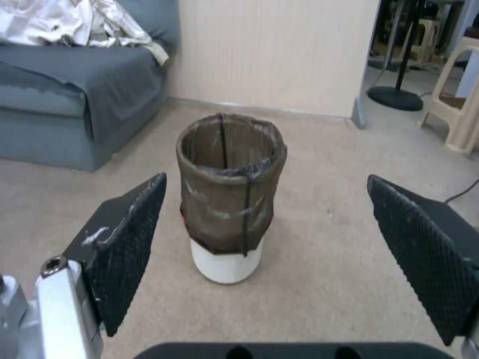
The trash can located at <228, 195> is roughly 22 cm across.
